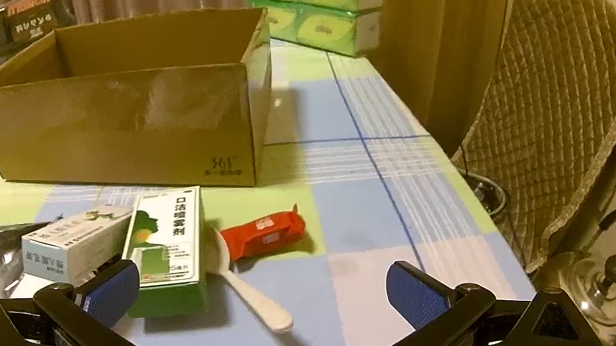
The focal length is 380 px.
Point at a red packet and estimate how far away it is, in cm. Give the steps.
Position in the image: (264, 236)
Endpoints: (226, 248), (304, 222)
Size in pixels = √((304 - 226)² + (248 - 222)²) = 82 px
True size ≈ 6.4 cm
Depth = focal length × true size / size in pixels = 380 × 6.4 / 82 = 29.7 cm
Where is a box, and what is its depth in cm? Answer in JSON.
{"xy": [122, 126], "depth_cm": 33.6}
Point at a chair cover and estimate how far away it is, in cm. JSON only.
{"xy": [564, 106], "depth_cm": 55.6}
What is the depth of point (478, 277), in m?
0.259
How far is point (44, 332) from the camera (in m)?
0.075
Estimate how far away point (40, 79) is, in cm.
46.2
